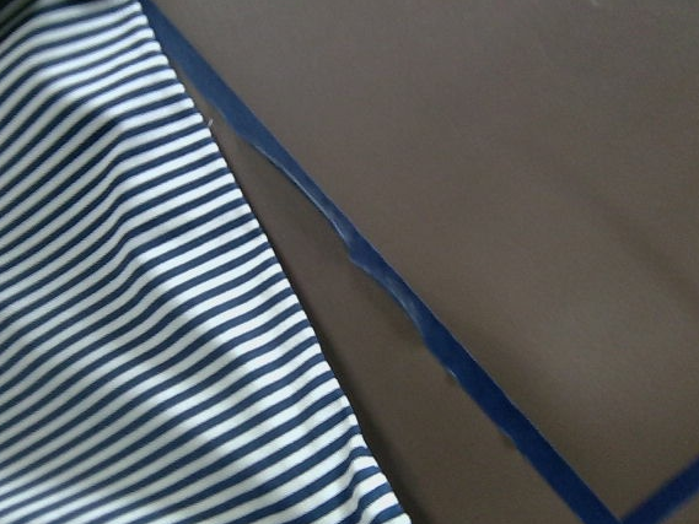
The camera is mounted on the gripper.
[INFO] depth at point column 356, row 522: 19.6 cm
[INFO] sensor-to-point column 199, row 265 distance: 21.4 cm
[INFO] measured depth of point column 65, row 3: 21.5 cm
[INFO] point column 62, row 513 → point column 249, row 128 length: 16.3 cm
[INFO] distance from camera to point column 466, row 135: 20.8 cm
